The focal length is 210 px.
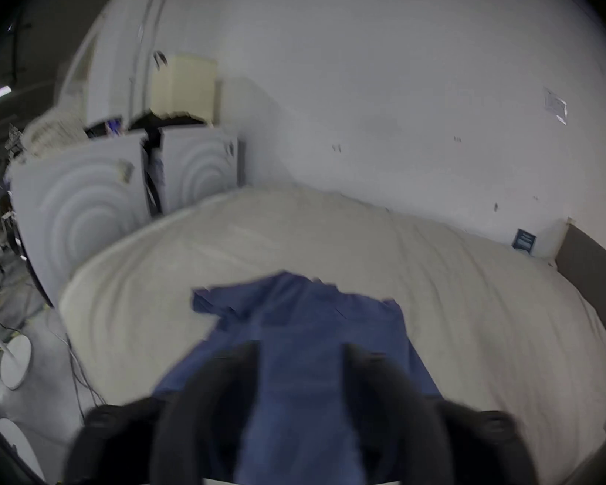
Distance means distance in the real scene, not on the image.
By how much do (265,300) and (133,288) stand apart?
0.287 meters

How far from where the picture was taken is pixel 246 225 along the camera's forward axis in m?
0.631

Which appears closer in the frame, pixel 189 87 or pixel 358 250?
pixel 358 250

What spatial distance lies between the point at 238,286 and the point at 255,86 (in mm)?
1335

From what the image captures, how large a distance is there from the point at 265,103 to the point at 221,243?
3.556ft

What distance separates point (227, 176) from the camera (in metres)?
1.201

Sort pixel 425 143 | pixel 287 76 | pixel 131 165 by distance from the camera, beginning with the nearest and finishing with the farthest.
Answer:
pixel 131 165 → pixel 425 143 → pixel 287 76

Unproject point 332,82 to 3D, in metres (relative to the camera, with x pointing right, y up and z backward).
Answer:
(0.163, 0.893, -0.953)

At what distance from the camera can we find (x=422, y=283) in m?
0.456

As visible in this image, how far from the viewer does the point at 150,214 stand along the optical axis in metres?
0.775

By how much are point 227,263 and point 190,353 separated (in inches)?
9.29

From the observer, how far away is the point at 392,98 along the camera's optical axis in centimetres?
87.6

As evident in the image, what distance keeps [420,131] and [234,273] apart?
1.098 meters

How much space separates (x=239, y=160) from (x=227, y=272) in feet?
3.916

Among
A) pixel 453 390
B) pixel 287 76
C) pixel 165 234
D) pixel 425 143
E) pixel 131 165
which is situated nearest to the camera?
pixel 453 390

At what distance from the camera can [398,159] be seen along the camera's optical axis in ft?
3.282

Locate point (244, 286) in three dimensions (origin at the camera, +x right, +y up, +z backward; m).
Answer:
(-0.112, -0.084, -0.384)

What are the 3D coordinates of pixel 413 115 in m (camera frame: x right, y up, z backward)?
(0.572, 0.664, -0.870)

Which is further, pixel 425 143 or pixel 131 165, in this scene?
pixel 425 143

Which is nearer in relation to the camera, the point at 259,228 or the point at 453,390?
the point at 453,390

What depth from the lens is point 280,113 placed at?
1141 millimetres

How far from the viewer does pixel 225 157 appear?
3.712ft

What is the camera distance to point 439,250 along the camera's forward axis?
2.079ft
